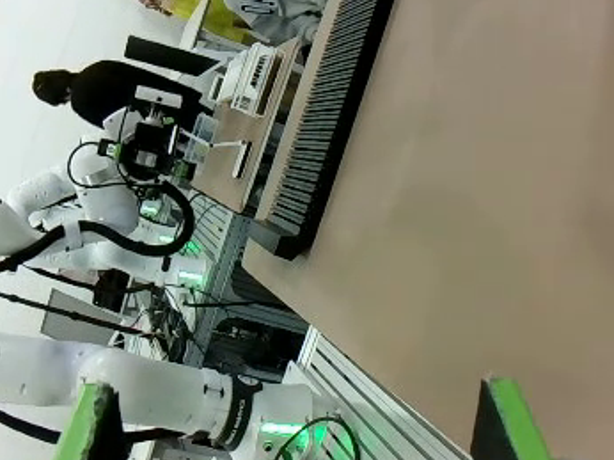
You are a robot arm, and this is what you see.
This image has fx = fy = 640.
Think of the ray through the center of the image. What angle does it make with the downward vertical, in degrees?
70
